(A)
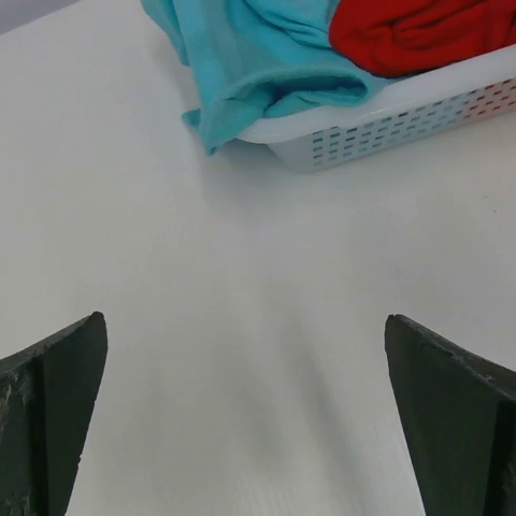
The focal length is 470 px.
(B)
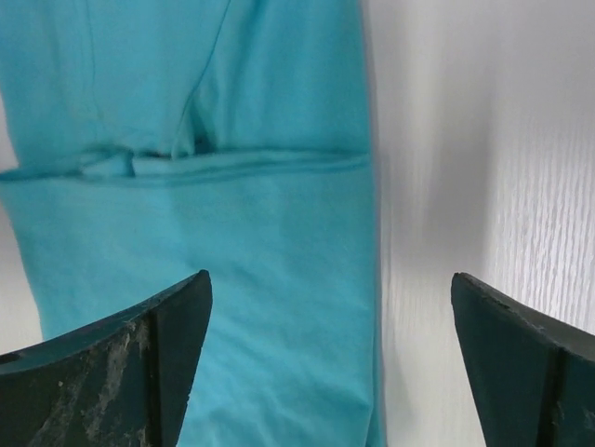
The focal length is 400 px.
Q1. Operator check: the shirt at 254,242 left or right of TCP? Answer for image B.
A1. left

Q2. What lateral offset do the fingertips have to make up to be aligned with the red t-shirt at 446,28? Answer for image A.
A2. 12 cm right

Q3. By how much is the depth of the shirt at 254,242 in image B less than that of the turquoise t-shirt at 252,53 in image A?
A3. 8 cm

